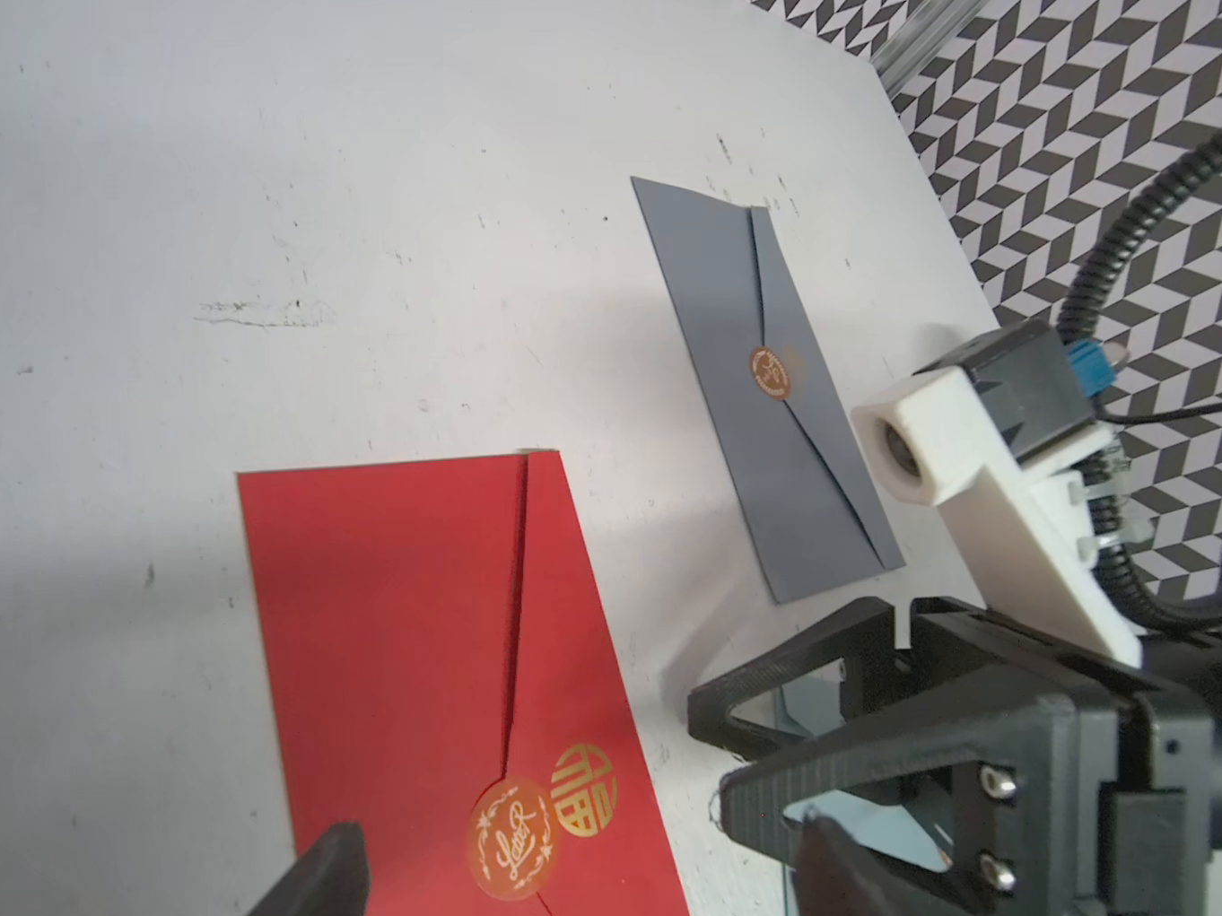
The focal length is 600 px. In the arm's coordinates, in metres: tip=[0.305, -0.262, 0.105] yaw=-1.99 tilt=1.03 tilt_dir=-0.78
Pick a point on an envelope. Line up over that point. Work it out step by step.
Envelope: at (443, 670)
Going straight down, the gripper lands at: (382, 822)
Gap right in the picture ≈ 0.015 m
Gap up in the picture ≈ 0.041 m
Picture right, in the arm's axes = (cos(yaw), sin(yaw)) = (cos(-1.99), sin(-1.99)) = (-0.407, -0.913)
Picture up, in the arm's axes = (-sin(yaw), cos(yaw)) = (0.913, -0.407)
Move = gap right × picture right + gap up × picture up = 0.015 × (-0.407, -0.913) + 0.041 × (0.913, -0.407) = (0.031, -0.030) m
Goal = tip + move = (0.305, -0.262) + (0.031, -0.030) = (0.336, -0.292) m
Distance to move = √(0.031² + (-0.030)²) = 0.043 m
Lined up already (within 0.02 m)? 0.043 ≥ 0.02, so no
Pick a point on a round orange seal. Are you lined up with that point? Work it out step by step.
Round orange seal: at (510, 839)
Going straight down, the gripper lands at: (382, 822)
Gap right in the picture ≈ 0.039 m
Gap up in the picture ≈ -0.004 m
Picture right, in the arm's axes = (cos(yaw), sin(yaw)) = (cos(-1.99), sin(-1.99)) = (-0.407, -0.913)
Picture up, in the arm's axes = (-sin(yaw), cos(yaw)) = (0.913, -0.407)
Move = gap right × picture right + gap up × picture up = 0.039 × (-0.407, -0.913) + (-0.004) × (0.913, -0.407) = (-0.020, -0.034) m
Goal = tip + move = (0.305, -0.262) + (-0.020, -0.034) = (0.285, -0.296) m
Distance to move = √((-0.020)² + (-0.034)²) = 0.039 m
Lined up (within 0.02 m)? 0.039 ≥ 0.02, so no
